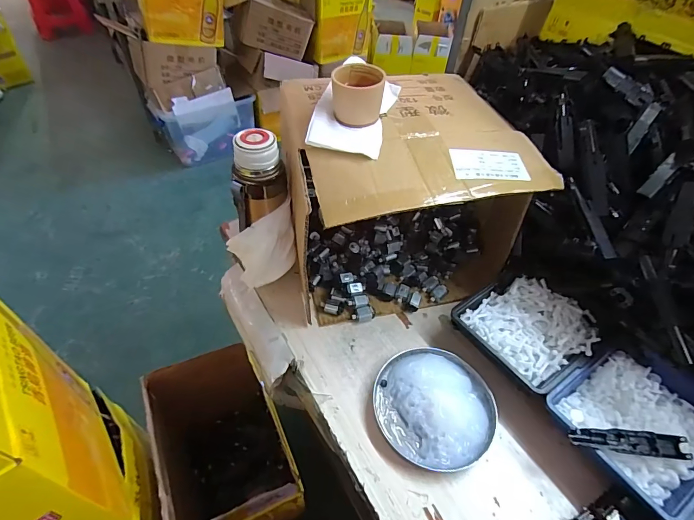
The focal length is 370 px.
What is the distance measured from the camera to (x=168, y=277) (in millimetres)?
1412

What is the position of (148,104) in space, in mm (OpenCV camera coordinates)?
(-921, -723, 1721)

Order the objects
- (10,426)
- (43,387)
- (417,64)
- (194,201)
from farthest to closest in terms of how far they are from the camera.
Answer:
(417,64), (194,201), (43,387), (10,426)

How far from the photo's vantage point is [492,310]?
50.7 centimetres

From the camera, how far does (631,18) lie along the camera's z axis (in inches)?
22.72

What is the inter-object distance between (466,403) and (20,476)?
1.543 feet

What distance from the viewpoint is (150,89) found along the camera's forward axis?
1629 mm

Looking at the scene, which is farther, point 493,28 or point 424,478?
point 493,28

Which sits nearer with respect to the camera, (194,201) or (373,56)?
(194,201)

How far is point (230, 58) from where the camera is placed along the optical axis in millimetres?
1815

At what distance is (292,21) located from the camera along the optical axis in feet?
5.48

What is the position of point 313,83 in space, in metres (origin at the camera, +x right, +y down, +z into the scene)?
(-0.049, -0.258, 0.543)

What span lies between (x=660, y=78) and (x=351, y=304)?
0.54 metres

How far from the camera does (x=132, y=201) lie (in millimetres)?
1673

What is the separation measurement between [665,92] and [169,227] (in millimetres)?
1653

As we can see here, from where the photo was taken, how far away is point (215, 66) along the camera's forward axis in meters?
1.67

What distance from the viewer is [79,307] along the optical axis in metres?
1.28

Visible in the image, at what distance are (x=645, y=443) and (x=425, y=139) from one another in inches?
16.15

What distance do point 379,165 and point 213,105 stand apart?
1.61 metres

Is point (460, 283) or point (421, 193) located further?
point (460, 283)

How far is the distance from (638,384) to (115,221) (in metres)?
1.85

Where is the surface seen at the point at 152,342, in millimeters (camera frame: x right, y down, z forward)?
(-663, 280, 1263)

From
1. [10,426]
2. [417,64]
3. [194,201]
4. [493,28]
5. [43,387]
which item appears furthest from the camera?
[417,64]
